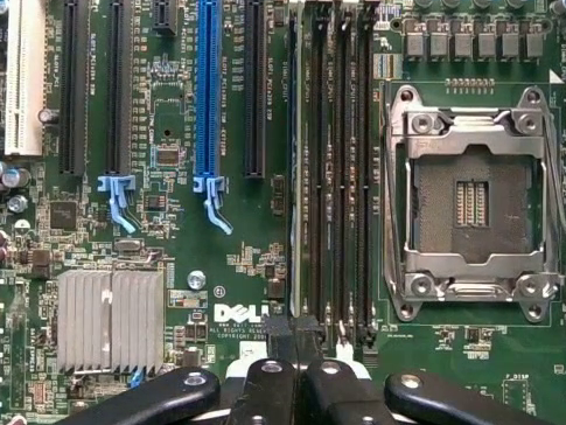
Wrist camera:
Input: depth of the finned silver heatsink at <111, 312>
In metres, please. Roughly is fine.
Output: 0.20 m
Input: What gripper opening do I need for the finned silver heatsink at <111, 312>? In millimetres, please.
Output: 44 mm
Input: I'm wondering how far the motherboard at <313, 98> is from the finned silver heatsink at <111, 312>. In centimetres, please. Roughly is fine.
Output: 13 cm
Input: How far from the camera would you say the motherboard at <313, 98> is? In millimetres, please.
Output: 205 mm
